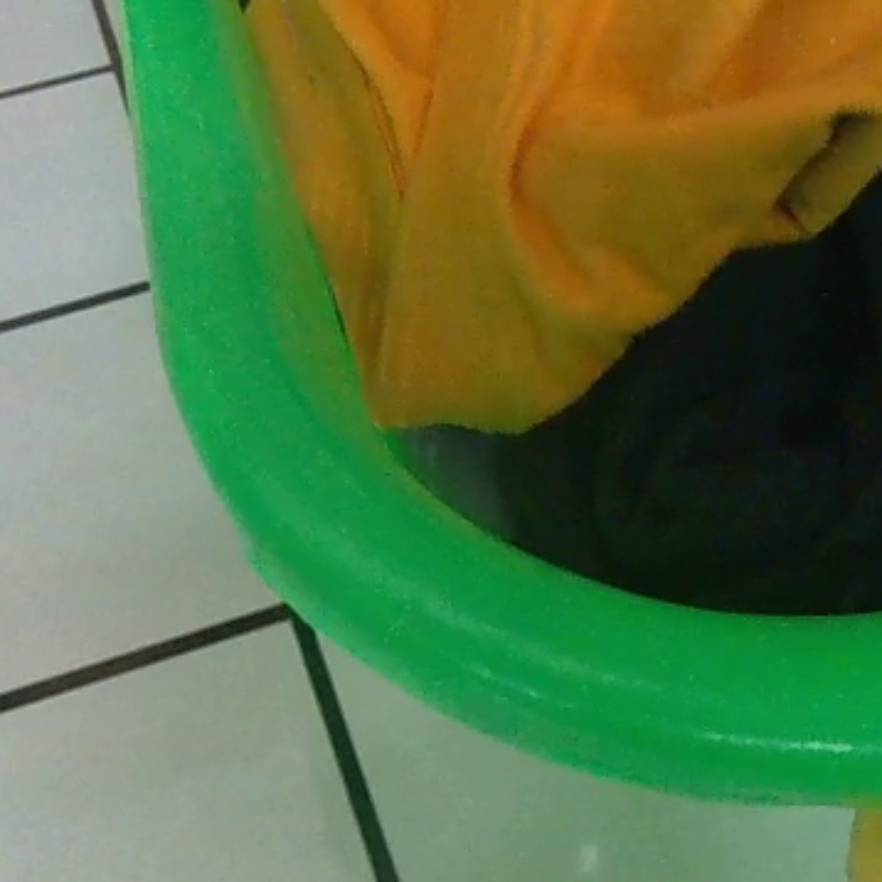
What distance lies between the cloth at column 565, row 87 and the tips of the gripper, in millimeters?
92mm.
